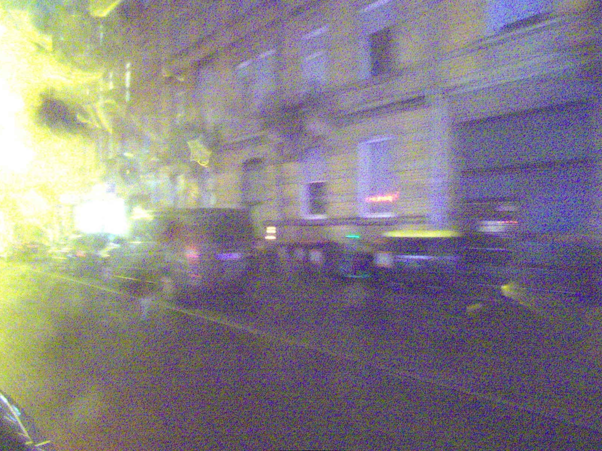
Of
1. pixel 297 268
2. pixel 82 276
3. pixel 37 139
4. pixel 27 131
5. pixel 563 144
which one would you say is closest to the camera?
pixel 563 144

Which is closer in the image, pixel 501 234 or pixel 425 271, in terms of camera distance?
pixel 425 271

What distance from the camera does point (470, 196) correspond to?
331 inches

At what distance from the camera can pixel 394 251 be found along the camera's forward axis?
8.52 m

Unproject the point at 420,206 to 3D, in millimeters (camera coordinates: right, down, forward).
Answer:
(2900, -452, 9026)

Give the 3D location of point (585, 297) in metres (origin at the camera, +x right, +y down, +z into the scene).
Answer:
(5.23, 1.28, 6.78)

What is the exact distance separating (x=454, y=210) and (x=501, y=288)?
1.91 meters

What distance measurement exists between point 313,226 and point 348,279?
2061 mm

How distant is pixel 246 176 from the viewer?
1390 cm

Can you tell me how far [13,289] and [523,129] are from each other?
12201 mm

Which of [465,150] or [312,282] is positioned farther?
[312,282]

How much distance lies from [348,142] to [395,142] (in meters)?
1.48

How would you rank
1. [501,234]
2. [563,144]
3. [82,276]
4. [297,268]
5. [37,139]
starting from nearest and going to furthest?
1. [563,144]
2. [501,234]
3. [297,268]
4. [82,276]
5. [37,139]

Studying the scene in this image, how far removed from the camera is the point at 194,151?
578 inches

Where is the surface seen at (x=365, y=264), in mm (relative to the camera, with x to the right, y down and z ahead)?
(1717, 1006, 10009)

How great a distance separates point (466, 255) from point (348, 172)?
12.4 feet

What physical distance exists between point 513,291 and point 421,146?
12.3ft

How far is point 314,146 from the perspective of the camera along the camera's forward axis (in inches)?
453

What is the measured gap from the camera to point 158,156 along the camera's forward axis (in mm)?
17826

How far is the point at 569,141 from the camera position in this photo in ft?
23.5

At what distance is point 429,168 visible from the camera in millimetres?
8835

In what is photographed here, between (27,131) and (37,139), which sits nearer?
(37,139)

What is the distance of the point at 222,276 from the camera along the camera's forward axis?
765cm
